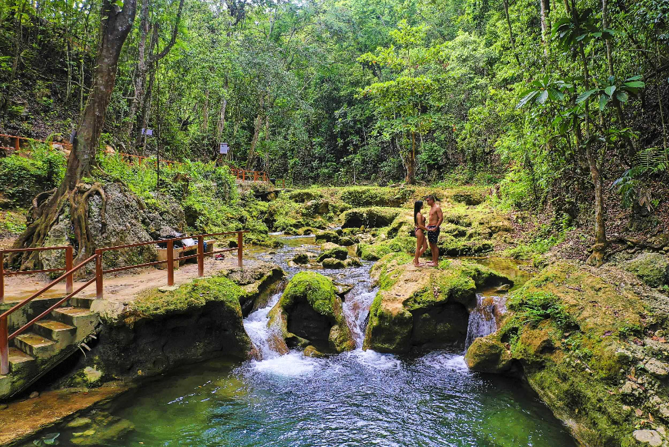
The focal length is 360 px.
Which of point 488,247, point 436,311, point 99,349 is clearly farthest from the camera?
point 488,247

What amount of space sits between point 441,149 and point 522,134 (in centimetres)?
1475

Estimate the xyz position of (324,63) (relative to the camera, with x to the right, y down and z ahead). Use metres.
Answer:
(-0.83, -13.61, 30.59)

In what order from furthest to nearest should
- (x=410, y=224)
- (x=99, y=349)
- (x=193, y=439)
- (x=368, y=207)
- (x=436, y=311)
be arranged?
(x=368, y=207)
(x=410, y=224)
(x=436, y=311)
(x=99, y=349)
(x=193, y=439)

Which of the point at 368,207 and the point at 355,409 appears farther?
the point at 368,207

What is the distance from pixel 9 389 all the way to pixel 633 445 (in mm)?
8560

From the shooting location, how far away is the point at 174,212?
43.5 feet

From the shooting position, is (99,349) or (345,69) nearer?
(99,349)

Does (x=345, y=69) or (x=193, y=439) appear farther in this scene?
(x=345, y=69)

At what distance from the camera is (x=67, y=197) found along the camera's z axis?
8.63 m

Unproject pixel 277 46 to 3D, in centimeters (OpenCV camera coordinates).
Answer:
(-441, -1368, 2781)

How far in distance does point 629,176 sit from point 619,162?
11.7 feet

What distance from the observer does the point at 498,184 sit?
18.6 metres

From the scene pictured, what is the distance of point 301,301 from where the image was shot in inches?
339

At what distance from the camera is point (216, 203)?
19453mm

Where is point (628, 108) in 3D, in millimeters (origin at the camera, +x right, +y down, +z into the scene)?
(7287, -2844, 8914)

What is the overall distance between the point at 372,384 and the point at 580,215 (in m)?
7.89

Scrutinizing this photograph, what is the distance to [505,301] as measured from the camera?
25.7 ft

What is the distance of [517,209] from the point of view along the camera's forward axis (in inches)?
557

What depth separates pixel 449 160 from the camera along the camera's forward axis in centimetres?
2738

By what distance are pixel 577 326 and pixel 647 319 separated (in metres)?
0.90

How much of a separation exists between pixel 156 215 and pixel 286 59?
22.4 m

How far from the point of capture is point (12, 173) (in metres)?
12.3
